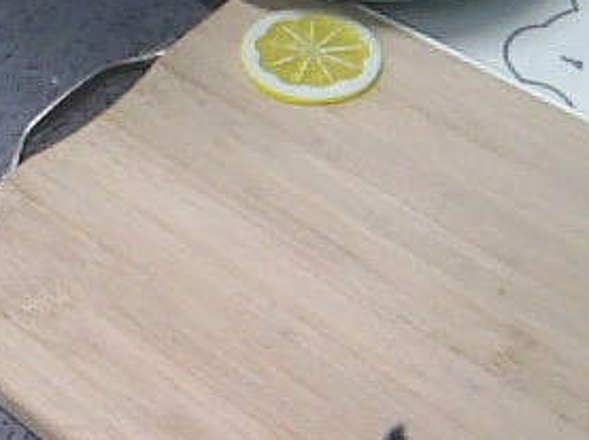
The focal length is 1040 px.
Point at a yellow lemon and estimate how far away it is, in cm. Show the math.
Position in the image: (307, 56)
Edge pixels: (241, 56), (381, 56)
Apparent size = 381 - 241 = 140 px
Physical size ≈ 5.8 cm
Distance = focal length × physical size / apparent size = 1040 × 5.8 / 140 = 43.1 cm
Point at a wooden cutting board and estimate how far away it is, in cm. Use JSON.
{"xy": [234, 283], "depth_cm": 36.8}
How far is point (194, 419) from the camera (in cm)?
33.5
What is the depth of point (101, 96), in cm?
44.3
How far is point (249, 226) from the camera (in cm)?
38.4
